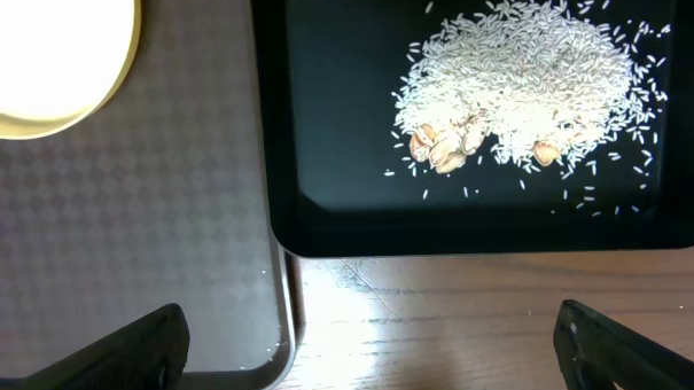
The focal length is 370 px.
Could you estimate how far the yellow plate at <70, 33> is from the fingertips of the gripper? (Unit: centimeters) Tell me briefly. Looks like 30.3 centimetres.
Could you estimate how far the black tray at <333, 38> is from the fingertips of the gripper? (Unit: centimeters) Tell me briefly. Looks like 21.2 centimetres.
